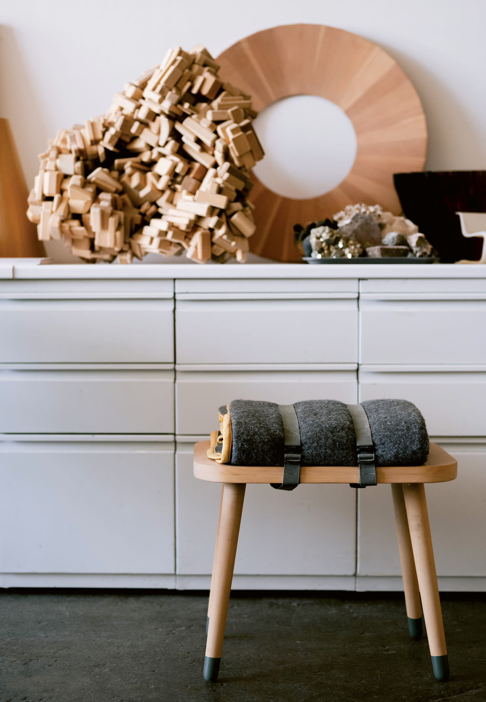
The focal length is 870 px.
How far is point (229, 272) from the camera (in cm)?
176.6
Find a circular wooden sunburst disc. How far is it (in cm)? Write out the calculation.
Pixel: (348, 90)
Endpoints: (314, 24), (343, 206)
Size in pixels = √((343 - 314)² + (206 - 24)²) = 184 px
True size ≈ 44.4 cm
Distance from the camera = focal length × true size / size in pixels = 870 × 44.4 / 184 = 209.9 cm
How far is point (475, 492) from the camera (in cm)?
181.8
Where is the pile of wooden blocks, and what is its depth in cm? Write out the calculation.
Pixel: (154, 169)
Endpoints: (40, 239), (255, 112)
Size in pixels = √((255 - 40)² + (239 - 112)²) = 250 px
True size ≈ 54.7 cm
Distance from the camera = focal length × true size / size in pixels = 870 × 54.7 / 250 = 190.4 cm
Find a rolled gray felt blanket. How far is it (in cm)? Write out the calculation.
Pixel: (324, 433)
Endpoints: (216, 439), (425, 433)
Size in pixels = √((425 - 216)² + (439 - 433)²) = 209 px
True size ≈ 35.6 cm
Distance from the camera = focal length × true size / size in pixels = 870 × 35.6 / 209 = 148.2 cm
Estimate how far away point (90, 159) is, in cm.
192.6
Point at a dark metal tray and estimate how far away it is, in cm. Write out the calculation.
Pixel: (369, 260)
Endpoints: (302, 259), (438, 260)
Size in pixels = √((438 - 302)² + (260 - 259)²) = 136 px
True size ≈ 28.6 cm
Distance from the camera = focal length × true size / size in pixels = 870 × 28.6 / 136 = 183.0 cm
